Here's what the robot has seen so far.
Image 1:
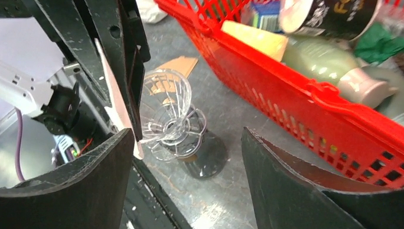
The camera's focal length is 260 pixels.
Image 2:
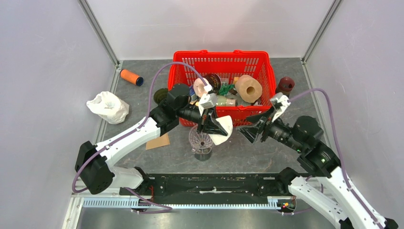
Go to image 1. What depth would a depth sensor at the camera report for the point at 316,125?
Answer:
29.8 cm.
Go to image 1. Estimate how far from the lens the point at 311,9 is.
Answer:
35.2 cm.
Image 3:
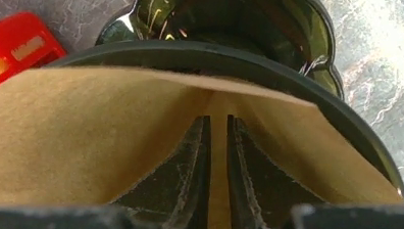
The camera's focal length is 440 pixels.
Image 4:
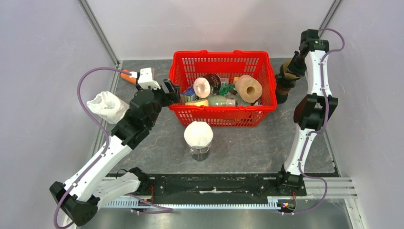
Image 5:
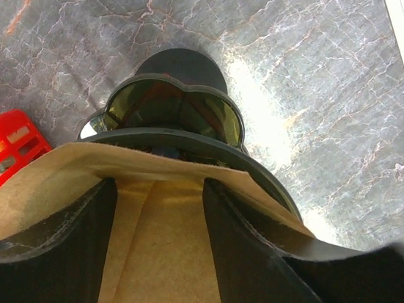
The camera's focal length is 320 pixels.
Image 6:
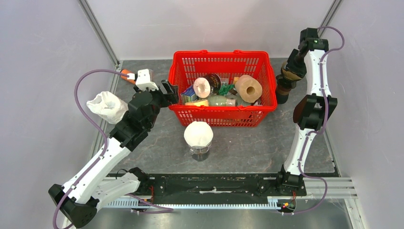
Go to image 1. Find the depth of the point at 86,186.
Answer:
8.0 cm.
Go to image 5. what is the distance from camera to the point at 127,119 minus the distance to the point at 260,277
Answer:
7.2 cm.
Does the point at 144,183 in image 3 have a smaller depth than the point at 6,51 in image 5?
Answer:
Yep.
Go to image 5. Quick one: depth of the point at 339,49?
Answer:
28.6 cm.
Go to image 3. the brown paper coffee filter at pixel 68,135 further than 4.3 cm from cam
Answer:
Yep.
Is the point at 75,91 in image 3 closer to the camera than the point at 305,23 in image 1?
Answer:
Yep.
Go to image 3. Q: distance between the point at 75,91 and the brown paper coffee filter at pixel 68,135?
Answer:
1.1 cm.
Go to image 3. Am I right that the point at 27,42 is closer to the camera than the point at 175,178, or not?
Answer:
Nope.
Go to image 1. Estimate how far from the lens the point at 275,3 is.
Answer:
46.3 cm.
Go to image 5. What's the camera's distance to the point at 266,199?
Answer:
10.4 cm.
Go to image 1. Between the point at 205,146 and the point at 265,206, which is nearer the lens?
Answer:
The point at 265,206.
